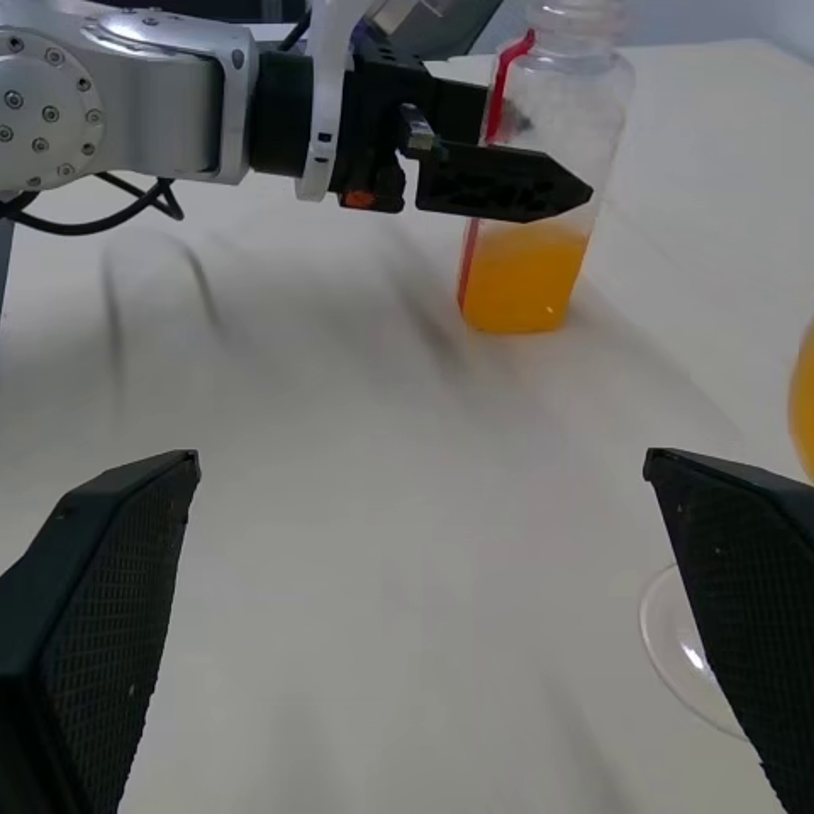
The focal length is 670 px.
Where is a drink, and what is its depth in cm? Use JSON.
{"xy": [521, 270], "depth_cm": 32.6}
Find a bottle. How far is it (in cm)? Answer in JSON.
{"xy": [562, 83], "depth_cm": 26.4}
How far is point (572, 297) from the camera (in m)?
0.382
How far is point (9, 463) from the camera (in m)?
0.286
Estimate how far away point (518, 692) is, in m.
0.221
